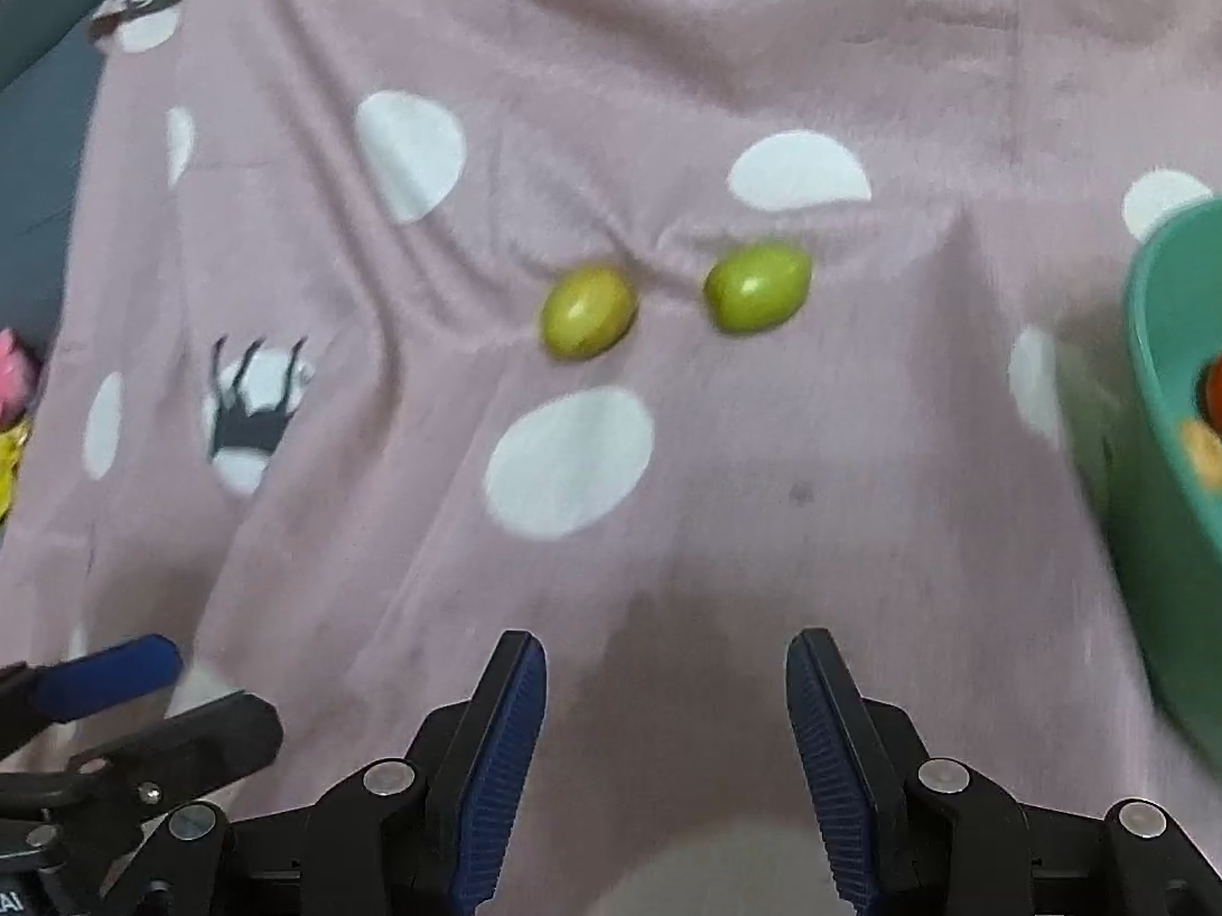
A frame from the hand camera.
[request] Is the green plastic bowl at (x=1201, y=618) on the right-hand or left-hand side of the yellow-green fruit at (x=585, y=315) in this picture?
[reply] Right
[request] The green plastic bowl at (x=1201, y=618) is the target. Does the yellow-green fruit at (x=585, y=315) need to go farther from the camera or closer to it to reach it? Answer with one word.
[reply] Closer
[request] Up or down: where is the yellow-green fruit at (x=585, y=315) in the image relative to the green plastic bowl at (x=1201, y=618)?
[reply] Up
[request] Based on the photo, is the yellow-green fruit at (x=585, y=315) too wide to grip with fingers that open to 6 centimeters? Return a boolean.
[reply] False
